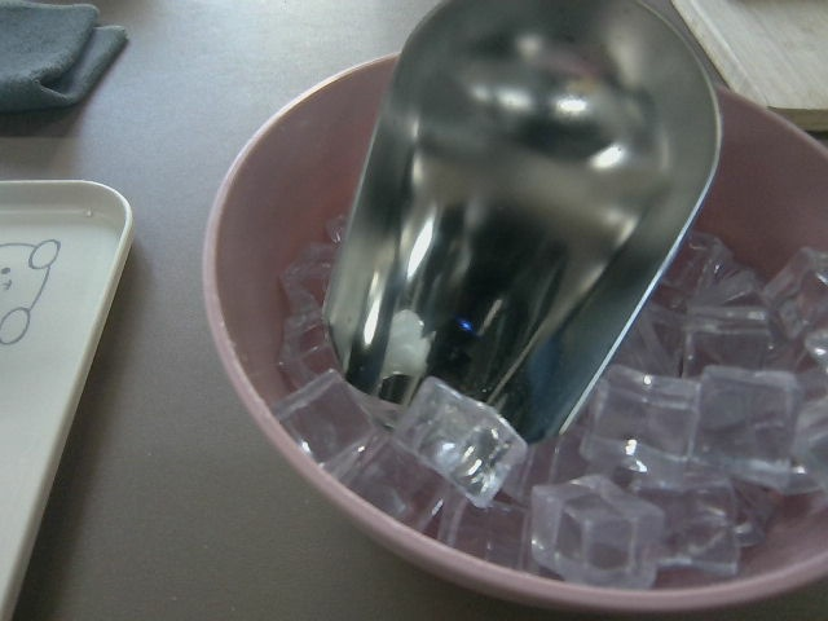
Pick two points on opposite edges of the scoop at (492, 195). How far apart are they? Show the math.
Real size ≈ 9.4 cm
Endpoints: (367, 159), (675, 248)
Size in the image = √((675 - 367)² + (248 - 159)²) = 321 px
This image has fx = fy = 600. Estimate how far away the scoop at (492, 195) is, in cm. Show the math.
Distance = focal length · real size / size in the image = 600 · 9.4 / 321 = 17.6 cm
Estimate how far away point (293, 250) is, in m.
0.219
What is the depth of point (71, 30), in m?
0.384
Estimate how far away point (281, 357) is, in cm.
19.8
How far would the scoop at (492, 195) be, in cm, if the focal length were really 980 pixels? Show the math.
Distance = focal length · real size / size in the image = 980 · 9.4 / 321 = 28.7 cm
